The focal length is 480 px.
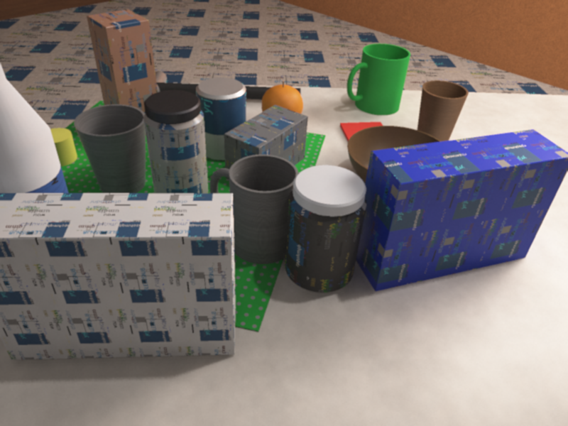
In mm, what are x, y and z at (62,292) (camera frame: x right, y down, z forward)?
(-188, 68, 408)

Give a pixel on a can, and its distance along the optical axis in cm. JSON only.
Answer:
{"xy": [221, 111], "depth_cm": 70.0}

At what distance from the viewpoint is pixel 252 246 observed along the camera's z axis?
1.847ft

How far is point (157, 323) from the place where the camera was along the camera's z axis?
440 millimetres

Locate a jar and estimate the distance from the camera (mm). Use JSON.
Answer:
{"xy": [176, 142], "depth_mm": 572}

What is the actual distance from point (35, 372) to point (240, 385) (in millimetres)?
193

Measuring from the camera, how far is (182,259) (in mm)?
393

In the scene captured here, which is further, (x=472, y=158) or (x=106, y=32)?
(x=106, y=32)

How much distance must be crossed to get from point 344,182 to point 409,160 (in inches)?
2.76

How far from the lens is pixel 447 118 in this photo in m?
0.757

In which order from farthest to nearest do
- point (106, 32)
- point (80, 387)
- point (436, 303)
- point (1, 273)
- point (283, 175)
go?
point (106, 32), point (283, 175), point (436, 303), point (80, 387), point (1, 273)

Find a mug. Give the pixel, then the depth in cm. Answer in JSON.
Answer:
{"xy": [380, 79], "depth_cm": 87.1}

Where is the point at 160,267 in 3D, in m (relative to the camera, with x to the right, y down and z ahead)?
(-0.102, 0.045, 0.397)

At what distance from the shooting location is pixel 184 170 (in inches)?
23.58

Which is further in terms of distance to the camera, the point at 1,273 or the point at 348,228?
the point at 348,228

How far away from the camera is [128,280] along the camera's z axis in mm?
404

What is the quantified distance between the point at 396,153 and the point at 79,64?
2592 millimetres

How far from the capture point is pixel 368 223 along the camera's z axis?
54.2 centimetres

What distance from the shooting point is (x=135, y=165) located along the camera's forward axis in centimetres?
65.0

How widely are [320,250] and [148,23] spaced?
0.453 m
